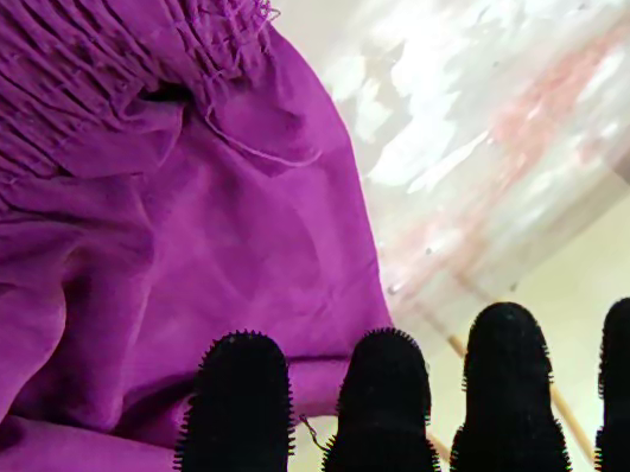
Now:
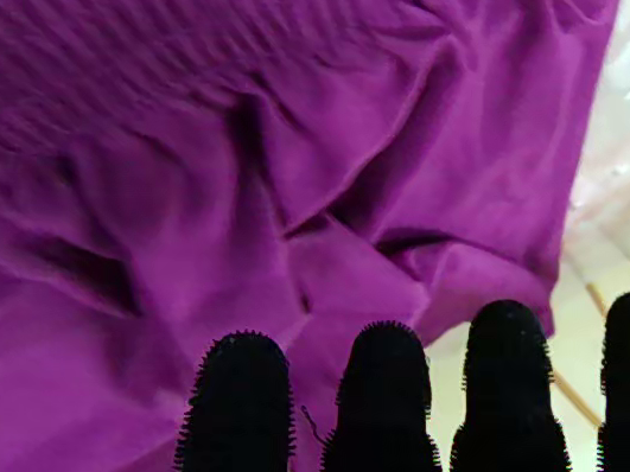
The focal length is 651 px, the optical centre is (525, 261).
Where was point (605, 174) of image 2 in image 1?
[417, 255]
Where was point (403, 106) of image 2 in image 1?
[52, 316]
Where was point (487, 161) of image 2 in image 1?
[248, 296]
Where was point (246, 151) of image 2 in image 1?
out of view
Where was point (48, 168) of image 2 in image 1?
out of view
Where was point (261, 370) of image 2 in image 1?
on the gripper
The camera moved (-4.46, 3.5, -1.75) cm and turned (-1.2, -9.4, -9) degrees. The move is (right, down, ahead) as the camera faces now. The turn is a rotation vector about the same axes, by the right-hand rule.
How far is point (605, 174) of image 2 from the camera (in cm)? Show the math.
Match in image 1: (417, 255)
Lens distortion: small
Corrected for the turn = (417, 255) rotated by (1.2, 9.4, 9) degrees = (528, 233)
Parallax in x = 528 - 605 = -77 px
Pixels from centre = 528 - 525 = 3 px
Depth = (focal length · move right - pixels from centre · move ahead) / parallax = (651 · (-4.46) - 3 · (-1.75)) / (-77) = (-2903.46 - (-5.25)) / (-77) = -2898.21 / (-77) = 37.6 cm
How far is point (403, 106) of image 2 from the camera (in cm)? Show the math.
Match in image 1: (52, 316)
Lens distortion: small
Corrected for the turn = (52, 316) rotated by (1.2, 9.4, 9) degrees = (197, 238)
Parallax in x = 197 - 403 = -206 px
Pixels from centre = 197 - 525 = -328 px
Depth = (focal length · move right - pixels from centre · move ahead) / parallax = (651 · (-4.46) - (-328) · (-1.75)) / (-206) = (-2903.46 - 574) / (-206) = -3477.46 / (-206) = 16.9 cm
